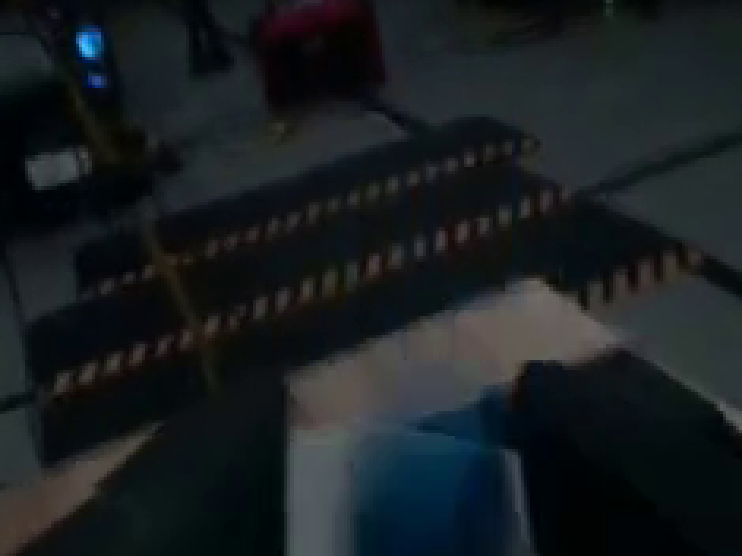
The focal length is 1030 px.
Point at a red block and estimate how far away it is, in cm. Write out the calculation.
Pixel: (320, 58)
Edges: (260, 63), (377, 37)
Span in the image = √((377 − 260)² + (63 − 37)²) = 120 px
True span ≈ 46.5 cm
Distance from the camera = focal length × true span ÷ span in the image = 1030 × 46.5 ÷ 120 = 399.1 cm
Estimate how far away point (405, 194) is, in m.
2.931
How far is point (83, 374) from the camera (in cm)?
237.1
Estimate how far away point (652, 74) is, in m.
3.400
